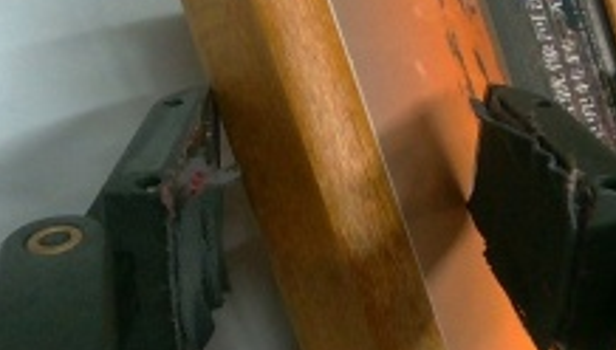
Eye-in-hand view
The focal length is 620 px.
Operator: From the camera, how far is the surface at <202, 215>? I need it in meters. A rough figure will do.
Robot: It's about 0.08 m away.
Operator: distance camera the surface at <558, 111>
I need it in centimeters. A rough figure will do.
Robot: Roughly 9 cm.
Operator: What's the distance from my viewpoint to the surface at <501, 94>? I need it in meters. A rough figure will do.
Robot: I'd say 0.10 m.
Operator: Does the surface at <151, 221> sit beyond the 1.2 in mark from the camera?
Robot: yes
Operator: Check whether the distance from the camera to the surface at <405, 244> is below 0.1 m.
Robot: yes
